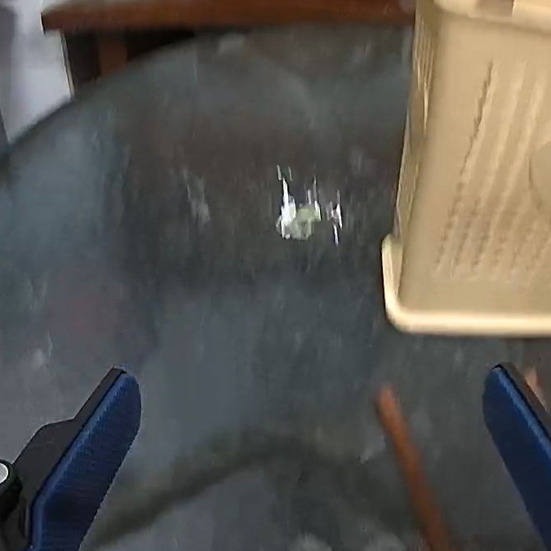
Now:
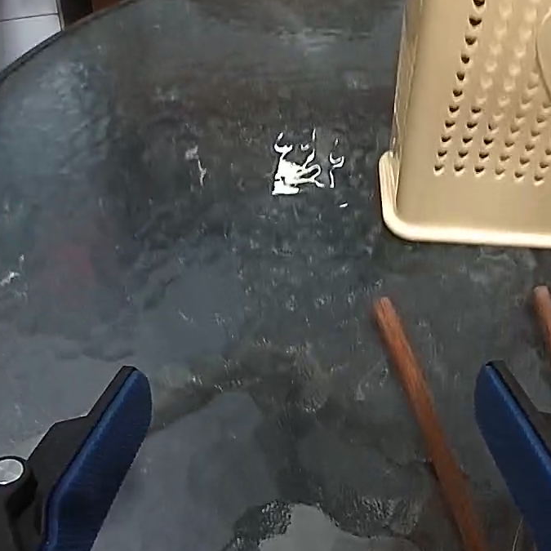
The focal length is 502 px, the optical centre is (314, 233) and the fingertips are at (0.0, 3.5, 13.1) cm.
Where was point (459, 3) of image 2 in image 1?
[460, 124]
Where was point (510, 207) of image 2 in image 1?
[503, 295]
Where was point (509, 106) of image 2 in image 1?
[504, 210]
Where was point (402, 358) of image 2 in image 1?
[401, 443]
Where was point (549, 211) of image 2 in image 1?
[540, 296]
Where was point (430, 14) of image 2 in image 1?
[433, 135]
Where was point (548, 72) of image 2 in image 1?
[540, 181]
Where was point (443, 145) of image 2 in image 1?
[443, 244]
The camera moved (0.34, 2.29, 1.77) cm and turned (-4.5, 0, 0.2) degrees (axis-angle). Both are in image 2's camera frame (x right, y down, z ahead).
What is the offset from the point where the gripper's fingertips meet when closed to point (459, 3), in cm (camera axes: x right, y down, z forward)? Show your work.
Match in image 1: (460, 124)
Lens distortion: too large to triangulate
Depth by eye ~ 14.2 cm
Right of the camera ~ 4.6 cm
Down from the camera ~ -7.3 cm
From the fingertips = (right, down, depth) - fingertips = (4.6, -7.3, 14.2) - (0.0, 3.5, 13.1) = (4.6, -10.8, 1.1) cm
Would closing now pinch that exact spot? no
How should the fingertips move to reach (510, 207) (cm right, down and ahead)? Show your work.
Match in image 1: (503, 295)
Lens distortion: too large to triangulate
Depth by eye ~ 20.7 cm
Right of the camera ~ 8.5 cm
Down from the camera ~ -1.1 cm
From the fingertips = (right, down, depth) - fingertips = (8.5, -1.1, 20.7) - (0.0, 3.5, 13.1) = (8.5, -4.6, 7.6) cm
Would closing now pinch that exact spot? no
